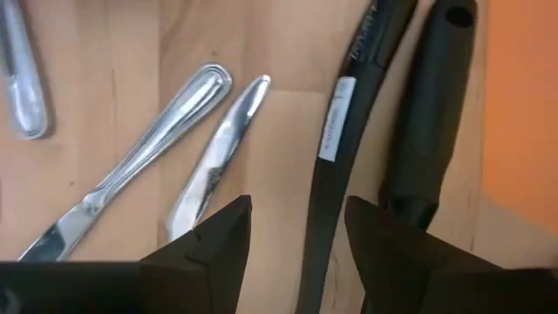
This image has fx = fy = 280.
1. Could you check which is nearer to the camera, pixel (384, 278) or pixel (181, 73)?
Pixel (384, 278).
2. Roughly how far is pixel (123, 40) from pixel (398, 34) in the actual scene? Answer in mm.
About 147 mm.
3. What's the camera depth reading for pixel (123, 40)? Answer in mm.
About 155 mm.
